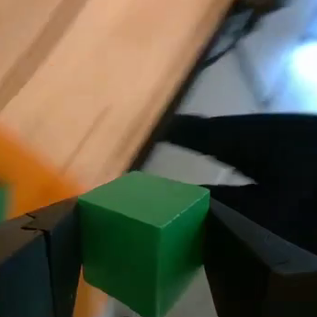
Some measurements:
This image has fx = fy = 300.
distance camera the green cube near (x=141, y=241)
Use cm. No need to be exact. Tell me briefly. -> About 8 cm from the camera.
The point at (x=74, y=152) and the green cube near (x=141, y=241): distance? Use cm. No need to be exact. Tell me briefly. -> Somewhere around 19 cm.
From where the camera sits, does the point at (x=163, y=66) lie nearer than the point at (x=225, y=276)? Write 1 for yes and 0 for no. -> 0
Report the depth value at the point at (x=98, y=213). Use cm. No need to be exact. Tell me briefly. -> 8 cm from the camera.
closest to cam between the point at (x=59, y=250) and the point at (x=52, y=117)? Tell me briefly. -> The point at (x=59, y=250), I think.
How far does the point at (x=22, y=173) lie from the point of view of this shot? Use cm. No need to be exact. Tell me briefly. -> Approximately 22 cm.
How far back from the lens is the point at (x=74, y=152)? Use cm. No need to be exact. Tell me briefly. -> Close to 25 cm.
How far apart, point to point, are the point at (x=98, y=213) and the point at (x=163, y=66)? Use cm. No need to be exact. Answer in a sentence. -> It comes to 25 cm.
